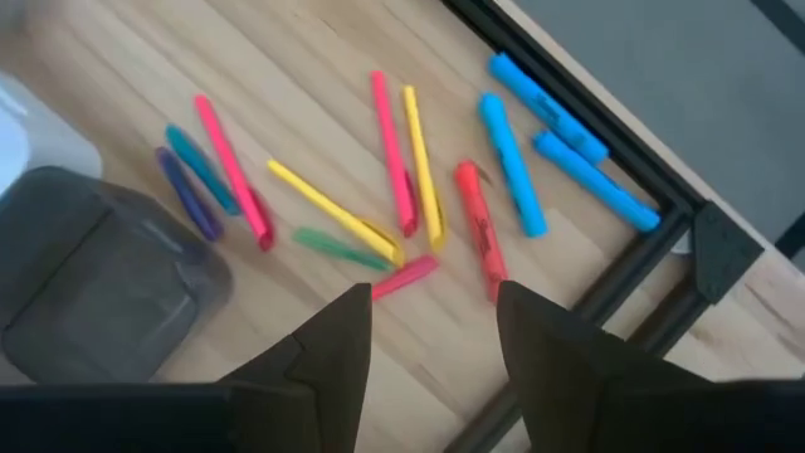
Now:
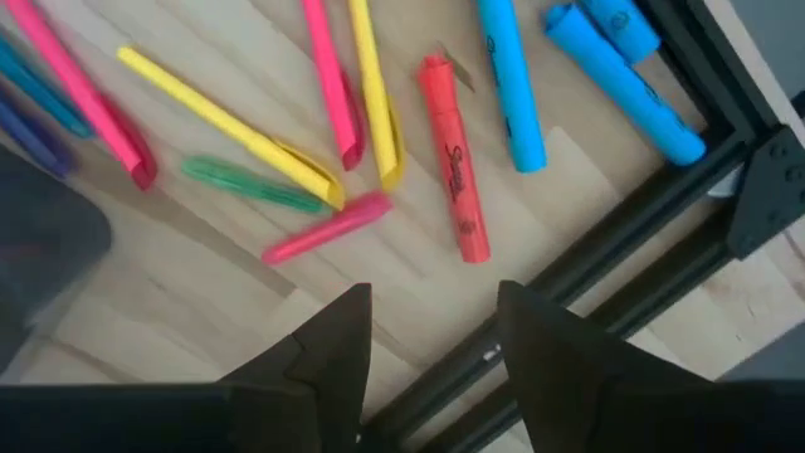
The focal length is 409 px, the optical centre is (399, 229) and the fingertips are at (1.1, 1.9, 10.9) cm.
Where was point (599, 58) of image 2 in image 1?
[570, 160]
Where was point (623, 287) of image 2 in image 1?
[628, 337]
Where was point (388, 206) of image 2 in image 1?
[435, 265]
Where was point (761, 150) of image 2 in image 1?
[698, 217]
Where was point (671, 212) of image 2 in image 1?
[646, 266]
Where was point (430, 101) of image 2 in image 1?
[463, 189]
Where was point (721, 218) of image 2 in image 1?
[690, 274]
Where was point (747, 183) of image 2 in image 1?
[697, 242]
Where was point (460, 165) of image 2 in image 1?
[486, 232]
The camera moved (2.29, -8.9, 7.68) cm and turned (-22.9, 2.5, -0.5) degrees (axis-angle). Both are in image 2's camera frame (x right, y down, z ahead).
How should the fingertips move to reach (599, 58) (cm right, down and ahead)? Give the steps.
Same point in image 1: (570, 160)
Lens distortion: small
Corrected for the turn = (570, 160) rotated by (22.9, -2.5, 0.5) degrees = (577, -26)
Parallax in y = -26 - 58 = -84 px
Pixels from centre = -26 - 229 = -255 px
Depth = (focal length * move down - pixels from centre * move ahead) / parallax = (409 * (-8.9) - (-255) * 7.68) / (-84) = (-3640.1 - (-1958.4)) / (-84) = -1681.7 / (-84) = 20.0 cm
Right of the camera = (x - centre x) * depth / focal length = (599 - 399) * 20.0 / 409 = 9.8 cm
Down from the camera = (y - centre y) * depth / focal length = (58 - 229) * 20.0 / 409 = -8.4 cm
From the fingertips = (right, down, depth) - fingertips = (9.8, -8.4, 20.0) - (1.1, 1.9, 10.9) = (8.7, -10.3, 9.1) cm
Between the fingers? no
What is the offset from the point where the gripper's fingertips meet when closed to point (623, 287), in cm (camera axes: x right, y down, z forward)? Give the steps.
Same point in image 1: (628, 337)
Lens distortion: small
Corrected for the turn = (628, 337) rotated by (22.9, -2.5, 0.5) degrees = (600, 172)
Parallax in y = 172 - 287 = -115 px
Pixels from centre = 172 - 229 = -57 px
Depth = (focal length * move down - pixels from centre * move ahead) / parallax = (409 * (-8.9) - (-57) * 7.68) / (-115) = (-3640.1 - (-437.76)) / (-115) = -3202.34 / (-115) = 27.8 cm
Right of the camera ~ 15.4 cm
Down from the camera ~ 4.0 cm
From the fingertips = (right, down, depth) - fingertips = (15.4, 4.0, 27.8) - (1.1, 1.9, 10.9) = (14.3, 2.1, 16.9) cm
Between the fingers? no
